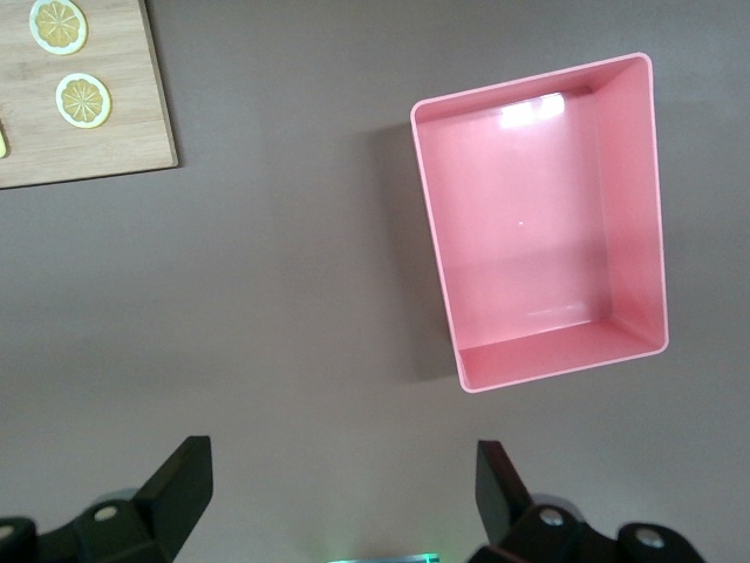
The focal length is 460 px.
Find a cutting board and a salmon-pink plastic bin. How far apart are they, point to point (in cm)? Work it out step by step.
Cutting board: pixel (48, 149), depth ≈ 52.3 cm
Salmon-pink plastic bin: pixel (540, 173), depth ≈ 56.0 cm
Difference across the image ≈ 58.6 cm
Depth difference = 56.0 − 52.3 = 3.7 cm
Distance = √(difference across the image² + depth difference²) = √(58.6² + 3.7²) = 58.7 cm
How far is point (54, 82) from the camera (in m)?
0.506
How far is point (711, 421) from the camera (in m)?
0.649
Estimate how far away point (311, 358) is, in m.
0.612
